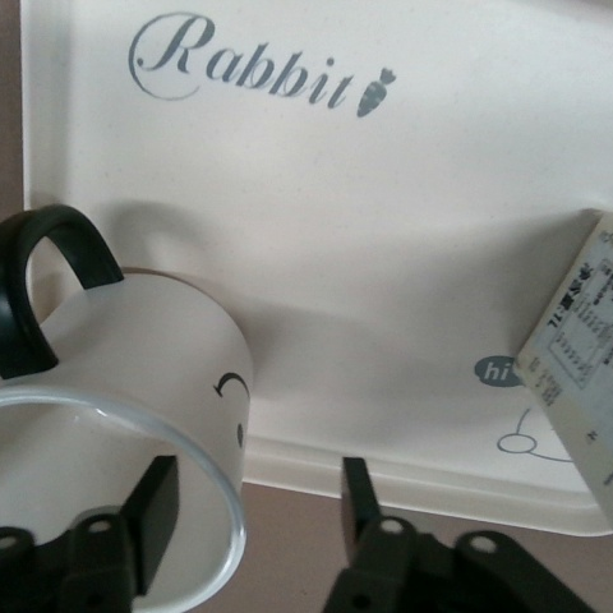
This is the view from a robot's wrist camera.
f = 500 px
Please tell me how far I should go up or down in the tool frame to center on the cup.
That's 0.05 meters up, gripper frame.
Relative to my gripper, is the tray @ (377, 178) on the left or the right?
I'm going with right.
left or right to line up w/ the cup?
That's left.
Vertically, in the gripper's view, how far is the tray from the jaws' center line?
Go 0.11 meters up.
